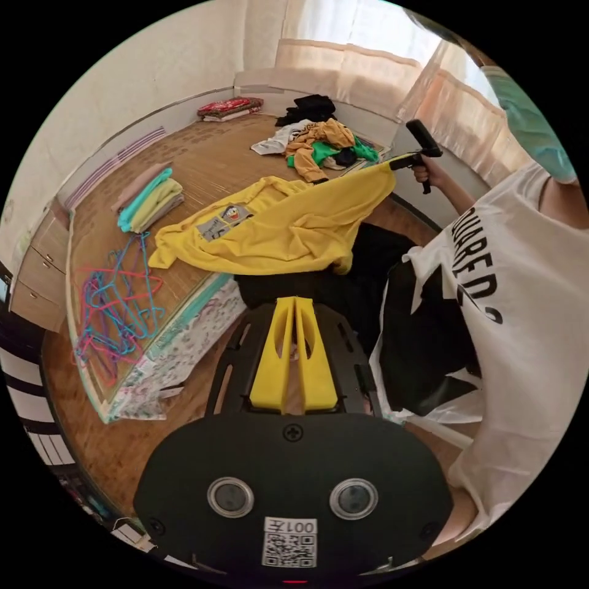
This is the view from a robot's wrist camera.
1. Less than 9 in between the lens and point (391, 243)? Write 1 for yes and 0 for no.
0
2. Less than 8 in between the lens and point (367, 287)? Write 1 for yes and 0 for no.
0
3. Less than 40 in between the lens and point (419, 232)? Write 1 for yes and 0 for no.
0
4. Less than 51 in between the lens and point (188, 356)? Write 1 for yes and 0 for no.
1
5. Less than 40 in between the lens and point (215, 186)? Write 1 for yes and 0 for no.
1
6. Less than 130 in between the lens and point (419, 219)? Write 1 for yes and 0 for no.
1
